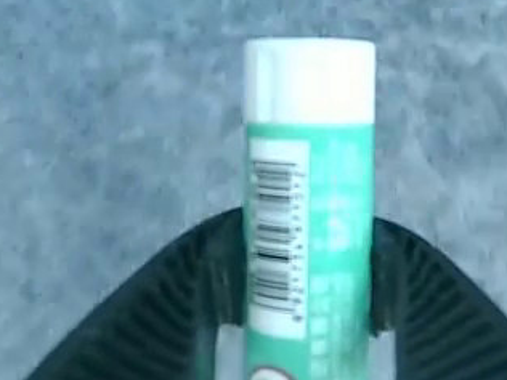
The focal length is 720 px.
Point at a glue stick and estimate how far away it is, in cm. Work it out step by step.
Pixel: (307, 193)
Endpoints: (247, 260), (369, 261)
Apparent span = √((369 - 247)² + (261 - 260)²) = 122 px
Actual span ≈ 2.0 cm
Depth = focal length · actual span / apparent span = 720 · 2.0 / 122 = 11.8 cm
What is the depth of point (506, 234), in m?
0.178
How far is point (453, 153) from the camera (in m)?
0.172
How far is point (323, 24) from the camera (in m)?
0.164
